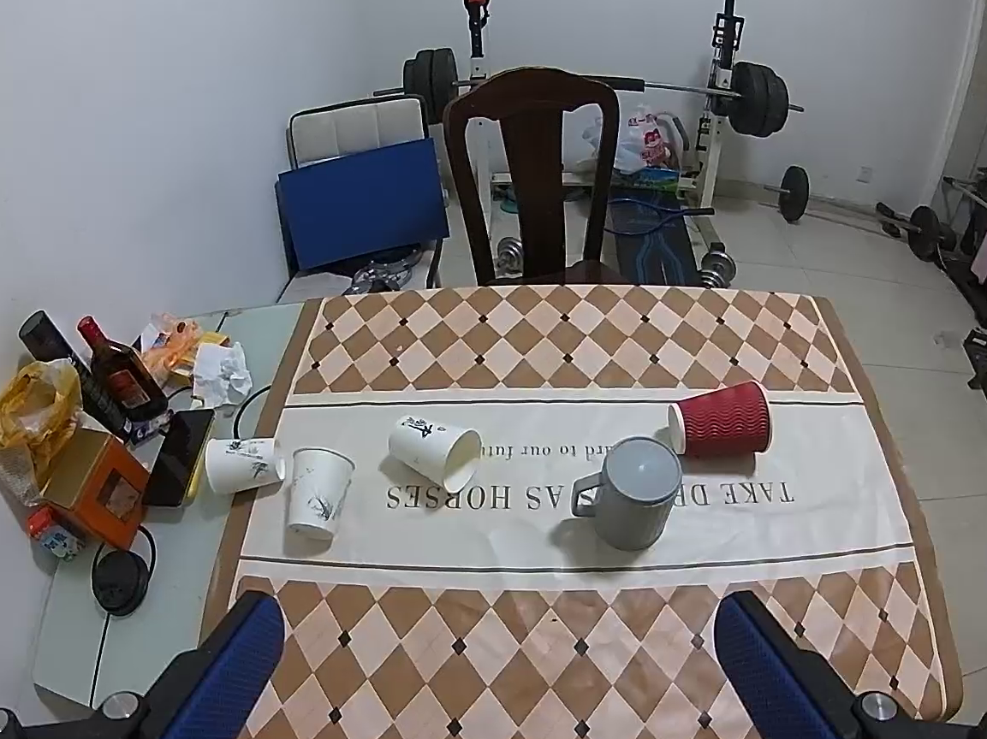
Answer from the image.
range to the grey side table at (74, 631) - 49.4 centimeters.
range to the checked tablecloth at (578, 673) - 46.6 centimeters.
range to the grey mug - 46.8 centimeters.
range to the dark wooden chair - 112.6 centimeters.
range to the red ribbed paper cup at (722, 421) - 54.6 centimeters.
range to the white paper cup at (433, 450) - 55.3 centimeters.
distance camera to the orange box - 50.0 centimeters.
